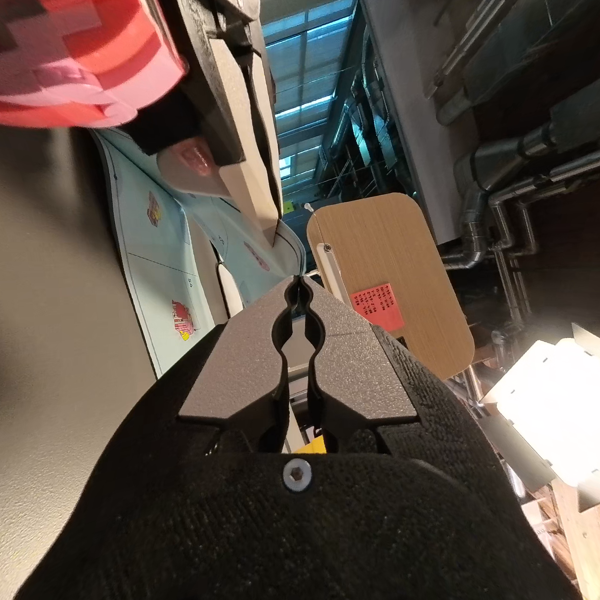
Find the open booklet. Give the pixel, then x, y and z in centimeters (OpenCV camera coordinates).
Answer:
(152, 282), at (-10.5, -1.2, 18.0)

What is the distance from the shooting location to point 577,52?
1.84m

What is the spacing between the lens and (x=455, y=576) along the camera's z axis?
1.51 inches

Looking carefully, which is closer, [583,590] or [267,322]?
[267,322]

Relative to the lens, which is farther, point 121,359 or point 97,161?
point 97,161

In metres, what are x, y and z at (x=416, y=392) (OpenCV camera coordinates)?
(0.033, 0.026, 0.071)

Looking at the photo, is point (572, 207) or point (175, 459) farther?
point (572, 207)

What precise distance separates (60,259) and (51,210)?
26 millimetres

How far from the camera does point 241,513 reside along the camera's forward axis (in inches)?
1.77

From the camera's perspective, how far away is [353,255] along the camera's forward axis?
0.42 m

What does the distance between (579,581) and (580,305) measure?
384.5 centimetres

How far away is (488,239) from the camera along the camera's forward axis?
264.9 cm

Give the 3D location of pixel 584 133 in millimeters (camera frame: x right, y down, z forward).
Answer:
(1778, -1043, 1575)

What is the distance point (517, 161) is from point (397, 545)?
2955mm

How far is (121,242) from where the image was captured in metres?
0.16

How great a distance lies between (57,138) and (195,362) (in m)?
0.16

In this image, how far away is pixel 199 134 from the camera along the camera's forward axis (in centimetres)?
11.0

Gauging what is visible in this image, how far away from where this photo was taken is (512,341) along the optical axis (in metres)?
2.61
